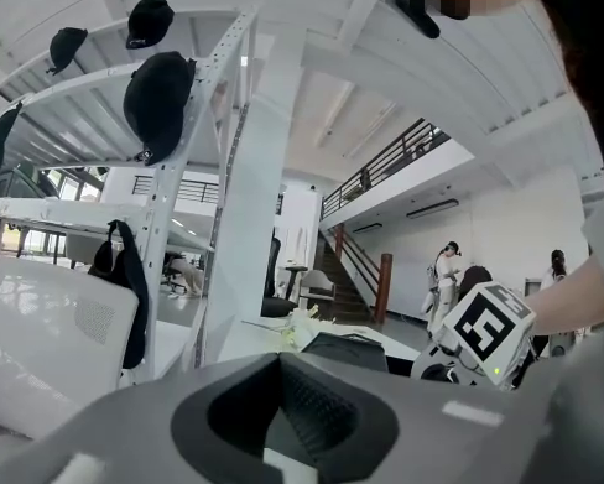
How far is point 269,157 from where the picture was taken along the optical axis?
2.715 ft

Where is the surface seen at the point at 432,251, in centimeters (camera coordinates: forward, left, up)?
(368.5, -283.4, -15.8)

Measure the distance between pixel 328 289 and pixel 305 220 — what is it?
1341 millimetres

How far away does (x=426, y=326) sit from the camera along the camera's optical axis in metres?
3.303

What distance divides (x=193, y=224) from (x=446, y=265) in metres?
6.061

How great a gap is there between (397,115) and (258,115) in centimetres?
527.4

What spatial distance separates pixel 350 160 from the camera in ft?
19.484

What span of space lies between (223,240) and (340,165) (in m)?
6.083

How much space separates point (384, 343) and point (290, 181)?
21.862 feet

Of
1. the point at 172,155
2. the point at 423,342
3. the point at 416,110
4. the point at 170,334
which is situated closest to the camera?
the point at 172,155

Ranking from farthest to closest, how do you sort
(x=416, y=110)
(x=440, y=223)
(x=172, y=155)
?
(x=440, y=223) → (x=416, y=110) → (x=172, y=155)

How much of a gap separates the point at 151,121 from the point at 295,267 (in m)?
1.345

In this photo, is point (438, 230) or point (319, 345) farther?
point (438, 230)

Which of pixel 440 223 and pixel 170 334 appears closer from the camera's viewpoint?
pixel 170 334

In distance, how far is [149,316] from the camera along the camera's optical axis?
24.7 centimetres

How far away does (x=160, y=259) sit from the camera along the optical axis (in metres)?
0.271

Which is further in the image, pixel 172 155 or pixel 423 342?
pixel 423 342

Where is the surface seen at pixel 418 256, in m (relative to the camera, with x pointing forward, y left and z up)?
(3.986, -2.691, -0.291)

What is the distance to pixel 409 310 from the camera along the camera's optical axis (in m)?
3.905

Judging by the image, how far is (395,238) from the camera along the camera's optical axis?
186.52 inches

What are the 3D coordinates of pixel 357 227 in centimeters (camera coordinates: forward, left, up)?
(560.2, -165.9, 46.1)

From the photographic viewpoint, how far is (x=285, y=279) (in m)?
2.968

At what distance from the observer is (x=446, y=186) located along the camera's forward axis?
3.104m
